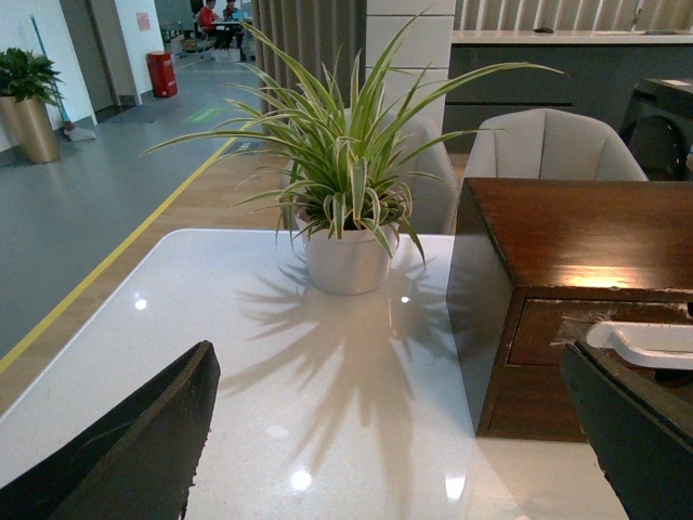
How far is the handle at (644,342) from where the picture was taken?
14.4 inches.
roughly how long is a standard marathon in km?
About 42.2 km
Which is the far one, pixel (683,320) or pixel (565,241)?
Pixel (565,241).
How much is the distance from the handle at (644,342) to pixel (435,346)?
11.3 inches.
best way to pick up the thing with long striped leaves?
Grip it by the pot rather than the leaves and keep it upright so the soil doesn't spill.
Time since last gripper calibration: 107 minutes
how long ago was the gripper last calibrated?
The gripper was last calibrated 107 minutes ago.
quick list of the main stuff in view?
Potted plants, white table, brown wooden drawer unit, grey chairs, red bin, people in the background
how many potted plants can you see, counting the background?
Two
